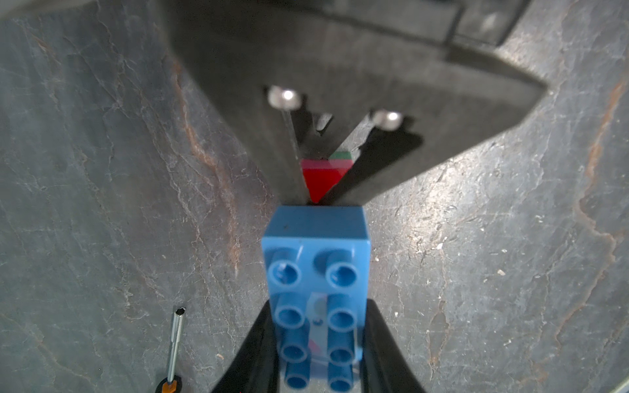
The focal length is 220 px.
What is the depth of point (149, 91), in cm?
14.6
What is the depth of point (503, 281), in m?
0.17
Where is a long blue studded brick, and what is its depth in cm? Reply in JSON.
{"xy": [315, 240], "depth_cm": 6.4}
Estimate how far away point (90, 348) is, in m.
0.24
